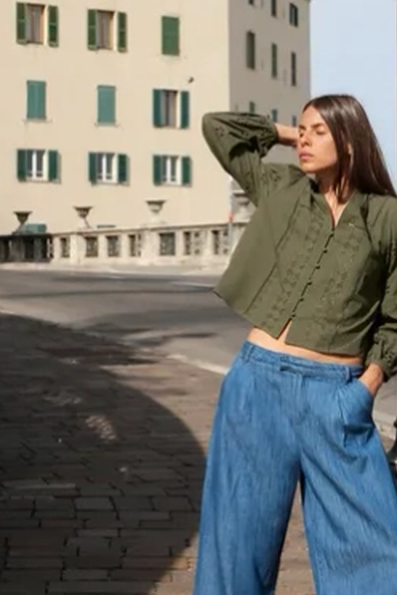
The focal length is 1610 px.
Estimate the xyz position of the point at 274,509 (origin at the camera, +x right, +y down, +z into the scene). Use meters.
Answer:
(0.19, 0.53, 4.09)

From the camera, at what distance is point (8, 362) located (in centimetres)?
1357

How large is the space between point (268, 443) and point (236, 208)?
126ft

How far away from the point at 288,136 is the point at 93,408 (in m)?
6.72

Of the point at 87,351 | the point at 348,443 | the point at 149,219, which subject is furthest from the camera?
the point at 149,219

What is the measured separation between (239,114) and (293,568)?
2481 millimetres

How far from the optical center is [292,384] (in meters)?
4.00

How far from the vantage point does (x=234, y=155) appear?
4.39 metres

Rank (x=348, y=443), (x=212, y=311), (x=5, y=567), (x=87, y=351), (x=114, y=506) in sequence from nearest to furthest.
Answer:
(x=348, y=443)
(x=5, y=567)
(x=114, y=506)
(x=87, y=351)
(x=212, y=311)

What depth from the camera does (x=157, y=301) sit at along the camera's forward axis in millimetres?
21811

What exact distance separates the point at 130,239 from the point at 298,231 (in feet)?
129

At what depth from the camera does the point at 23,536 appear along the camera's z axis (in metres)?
7.04

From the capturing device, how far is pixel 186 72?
61623mm

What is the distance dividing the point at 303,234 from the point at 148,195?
56.4 metres

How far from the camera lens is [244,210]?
142ft

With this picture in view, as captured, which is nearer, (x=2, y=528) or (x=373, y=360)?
(x=373, y=360)

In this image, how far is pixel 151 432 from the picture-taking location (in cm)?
993

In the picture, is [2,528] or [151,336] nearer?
[2,528]

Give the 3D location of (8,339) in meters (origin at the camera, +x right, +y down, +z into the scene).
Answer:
(-1.83, 0.41, 15.57)

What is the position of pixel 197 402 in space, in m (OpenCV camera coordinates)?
(-0.01, 0.73, 11.33)

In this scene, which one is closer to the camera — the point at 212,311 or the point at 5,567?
the point at 5,567

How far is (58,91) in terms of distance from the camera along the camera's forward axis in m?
58.3

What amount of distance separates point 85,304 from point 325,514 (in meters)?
17.4
